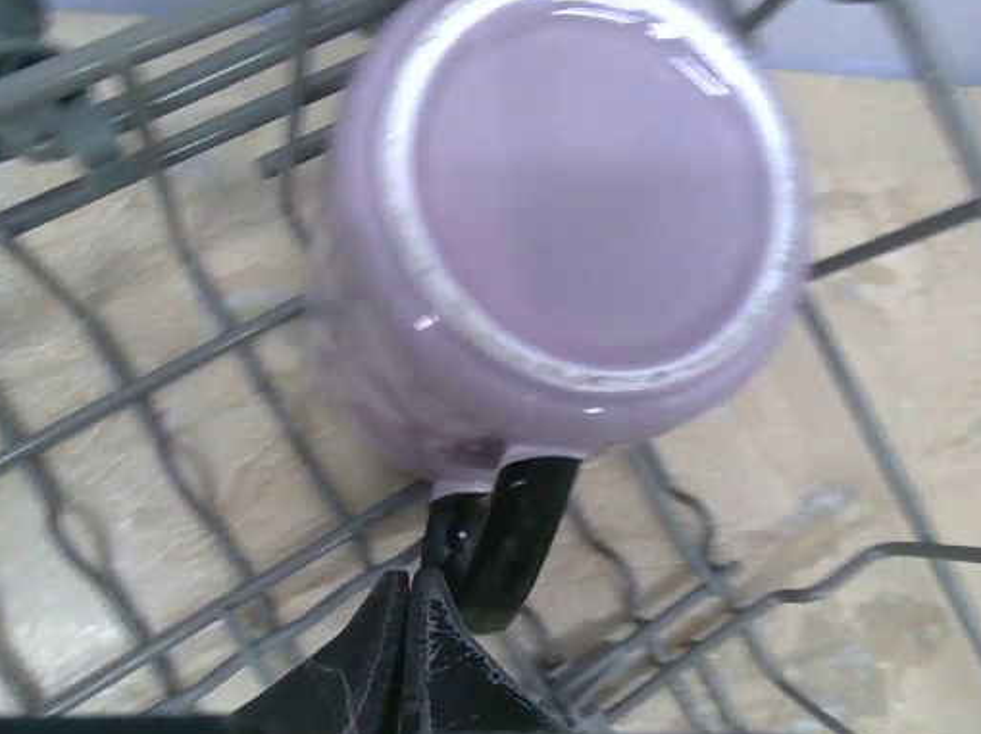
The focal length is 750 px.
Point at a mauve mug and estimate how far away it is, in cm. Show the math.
Location: (562, 233)
Edges: (350, 87), (688, 418)
Apparent size = sqrt((688 - 350)^2 + (418 - 87)^2) = 473 px
Actual size ≈ 7.2 cm
Distance = focal length * actual size / apparent size = 750 * 7.2 / 473 = 11.4 cm
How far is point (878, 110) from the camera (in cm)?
24.7
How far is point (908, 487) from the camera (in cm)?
24.4
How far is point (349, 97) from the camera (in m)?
0.112
